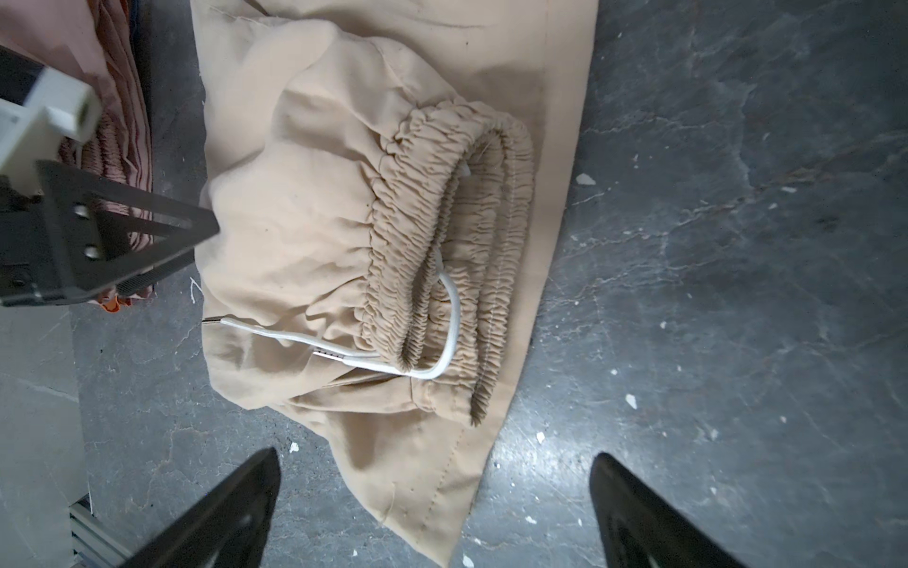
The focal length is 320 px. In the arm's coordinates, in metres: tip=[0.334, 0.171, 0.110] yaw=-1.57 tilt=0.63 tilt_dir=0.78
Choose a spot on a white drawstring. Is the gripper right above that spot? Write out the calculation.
White drawstring: at (354, 358)
Where the gripper would land: (511, 371)
Gap right in the picture ≈ -0.078 m
Gap up in the picture ≈ 0.009 m
Picture right, in the arm's axes = (cos(yaw), sin(yaw)) = (cos(-1.57), sin(-1.57)) = (0.001, -1.000)
Picture up, in the arm's axes = (-sin(yaw), cos(yaw)) = (1.000, 0.001)
Move = gap right × picture right + gap up × picture up = -0.078 × (0.001, -1.000) + 0.009 × (1.000, 0.001) = (0.009, 0.078) m
Target = tip + move = (0.334, 0.171) + (0.009, 0.078) = (0.343, 0.249) m
Distance to move = √(0.009² + 0.078²) = 0.079 m
Lined up (within 0.02 m)? 0.079 ≥ 0.02, so no
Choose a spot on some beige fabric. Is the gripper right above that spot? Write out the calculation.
Beige fabric: at (345, 137)
Where the gripper would land: (511, 371)
Gap right in the picture ≈ -0.066 m
Gap up in the picture ≈ 0.115 m
Picture right, in the arm's axes = (cos(yaw), sin(yaw)) = (cos(-1.57), sin(-1.57)) = (0.001, -1.000)
Picture up, in the arm's axes = (-sin(yaw), cos(yaw)) = (1.000, 0.001)
Move = gap right × picture right + gap up × picture up = -0.066 × (0.001, -1.000) + 0.115 × (1.000, 0.001) = (0.115, 0.066) m
Target = tip + move = (0.334, 0.171) + (0.115, 0.066) = (0.449, 0.237) m
Distance to move = √(0.115² + 0.066²) = 0.133 m
Lined up (within 0.02 m)? 0.133 ≥ 0.02, so no
